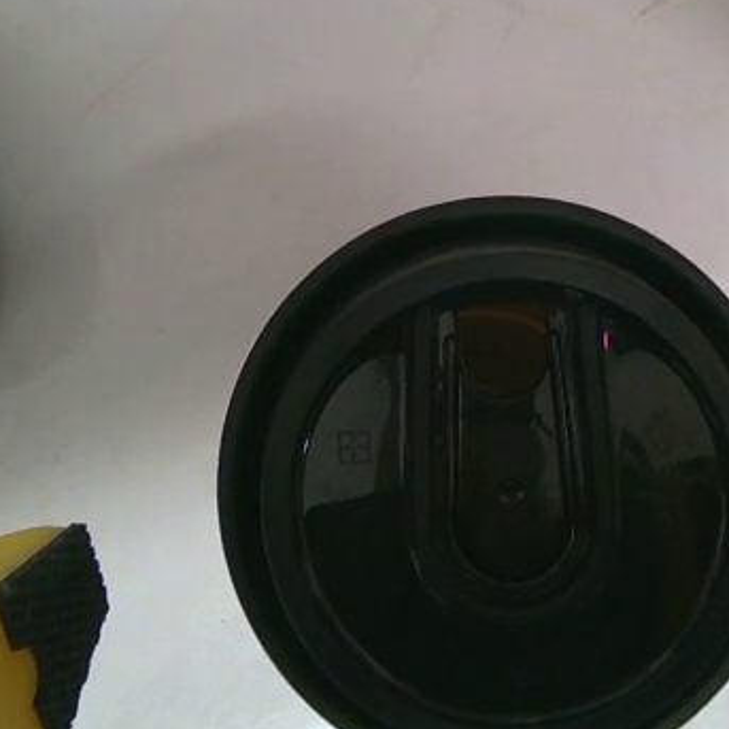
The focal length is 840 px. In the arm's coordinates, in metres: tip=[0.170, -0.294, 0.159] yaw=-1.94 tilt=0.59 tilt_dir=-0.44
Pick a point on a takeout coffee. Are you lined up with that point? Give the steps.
Takeout coffee: at (506, 481)
Going straight down, the gripper lands at: (467, 527)
Gap right in the picture ≈ 0.006 m
Gap up in the picture ≈ 0.007 m
Picture right, in the arm's axes = (cos(yaw), sin(yaw)) = (cos(-1.94), sin(-1.94)) = (-0.361, -0.933)
Picture up, in the arm's axes = (-sin(yaw), cos(yaw)) = (0.933, -0.361)
Move = gap right × picture right + gap up × picture up = 0.006 × (-0.361, -0.933) + 0.007 × (0.933, -0.361) = (0.004, -0.008) m
Target = tip + move = (0.170, -0.294) + (0.004, -0.008) = (0.174, -0.302) m
Distance to move = √(0.004² + (-0.008)²) = 0.009 m
Lined up (within 0.02 m)? 0.009 < 0.02, so yes
